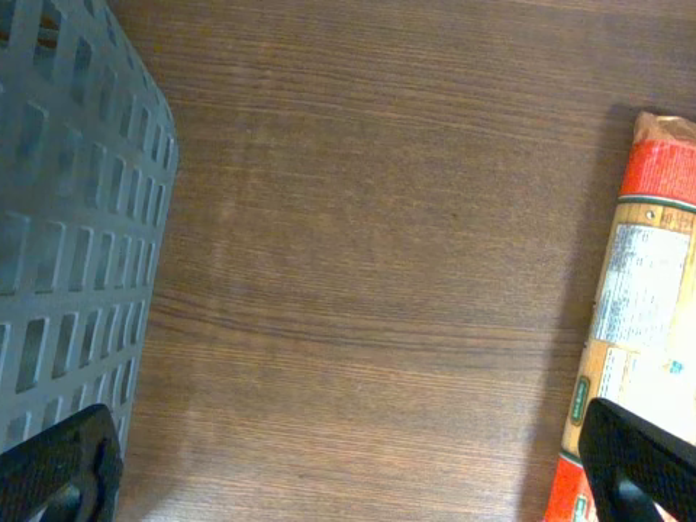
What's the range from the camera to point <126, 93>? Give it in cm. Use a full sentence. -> Measured from the camera, point <126, 93> is 25.3 cm away.
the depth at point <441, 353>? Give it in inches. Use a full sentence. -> The distance from the camera to point <441, 353> is 13.4 in.
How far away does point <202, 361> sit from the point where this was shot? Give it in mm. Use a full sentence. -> The z-distance from the camera to point <202, 361> is 341 mm.
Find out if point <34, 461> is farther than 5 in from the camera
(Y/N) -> N.
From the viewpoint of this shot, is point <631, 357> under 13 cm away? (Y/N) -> N.
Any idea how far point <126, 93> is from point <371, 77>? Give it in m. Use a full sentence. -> The Euclidean distance from point <126, 93> to point <371, 77> measures 0.175 m.
